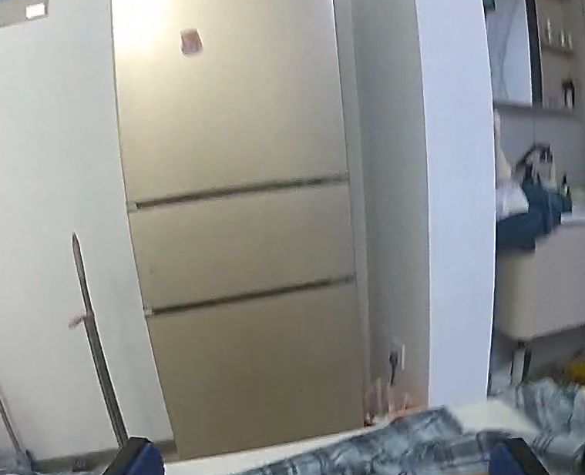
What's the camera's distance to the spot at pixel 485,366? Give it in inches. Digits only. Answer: 56.5
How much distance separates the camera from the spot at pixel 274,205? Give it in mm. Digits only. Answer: 1108
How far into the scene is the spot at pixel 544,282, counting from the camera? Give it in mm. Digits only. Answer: 1411
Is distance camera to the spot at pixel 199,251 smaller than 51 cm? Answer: no
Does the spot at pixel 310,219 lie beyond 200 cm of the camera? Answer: no
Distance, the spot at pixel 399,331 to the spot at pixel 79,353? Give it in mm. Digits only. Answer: 1127
